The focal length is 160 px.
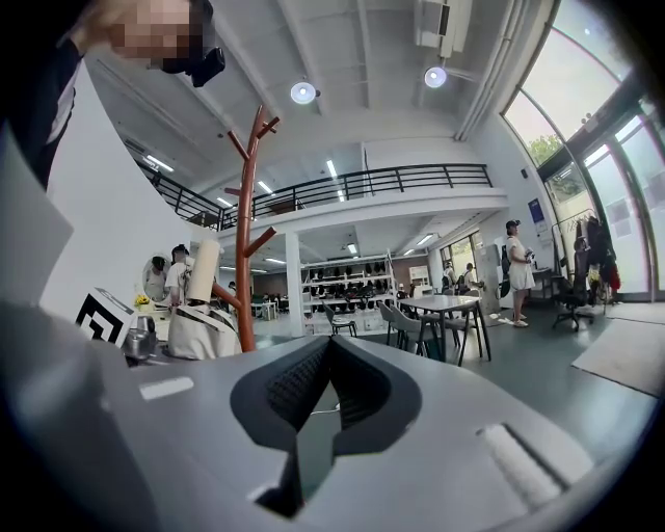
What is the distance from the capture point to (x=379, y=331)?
10.660 ft

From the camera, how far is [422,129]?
10.631 feet

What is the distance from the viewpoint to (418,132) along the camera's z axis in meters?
3.362

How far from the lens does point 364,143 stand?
387.9 cm

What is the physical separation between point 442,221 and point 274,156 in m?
5.130

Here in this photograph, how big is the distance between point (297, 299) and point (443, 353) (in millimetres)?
2632

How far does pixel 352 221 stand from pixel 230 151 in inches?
171.13

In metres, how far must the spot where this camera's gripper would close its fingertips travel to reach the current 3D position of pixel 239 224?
0.343

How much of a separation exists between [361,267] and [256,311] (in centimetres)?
472.4

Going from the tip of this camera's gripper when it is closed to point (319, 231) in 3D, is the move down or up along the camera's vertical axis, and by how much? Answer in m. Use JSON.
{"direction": "up", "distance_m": 0.753}

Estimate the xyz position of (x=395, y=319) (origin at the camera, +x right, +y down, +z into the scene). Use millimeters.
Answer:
(703, 666, 1637)

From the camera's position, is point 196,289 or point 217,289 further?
point 217,289

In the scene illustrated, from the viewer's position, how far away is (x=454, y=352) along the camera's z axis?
1565mm

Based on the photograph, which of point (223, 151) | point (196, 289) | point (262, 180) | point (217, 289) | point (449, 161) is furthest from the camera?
point (262, 180)

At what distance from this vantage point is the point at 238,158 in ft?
12.866

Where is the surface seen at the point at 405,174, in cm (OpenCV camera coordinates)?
(170.3, -203.3, 320.4)

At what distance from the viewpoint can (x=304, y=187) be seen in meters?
3.727

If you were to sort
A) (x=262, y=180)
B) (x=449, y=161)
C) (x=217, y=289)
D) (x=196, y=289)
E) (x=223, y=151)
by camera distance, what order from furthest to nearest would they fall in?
(x=262, y=180), (x=223, y=151), (x=449, y=161), (x=217, y=289), (x=196, y=289)

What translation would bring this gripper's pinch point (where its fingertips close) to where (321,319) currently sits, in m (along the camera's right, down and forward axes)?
(-0.258, 1.302, 3.353)

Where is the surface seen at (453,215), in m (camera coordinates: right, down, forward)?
(2.892, -1.083, 3.140)

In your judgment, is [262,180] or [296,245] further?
[262,180]

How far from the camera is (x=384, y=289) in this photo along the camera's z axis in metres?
3.313

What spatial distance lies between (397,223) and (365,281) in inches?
61.16

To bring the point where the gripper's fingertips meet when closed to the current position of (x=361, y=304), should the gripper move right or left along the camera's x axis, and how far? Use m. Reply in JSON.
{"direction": "right", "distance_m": 0.619}

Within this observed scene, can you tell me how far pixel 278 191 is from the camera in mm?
3739

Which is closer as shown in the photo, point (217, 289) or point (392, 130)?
point (217, 289)

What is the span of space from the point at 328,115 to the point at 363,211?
292.8 cm
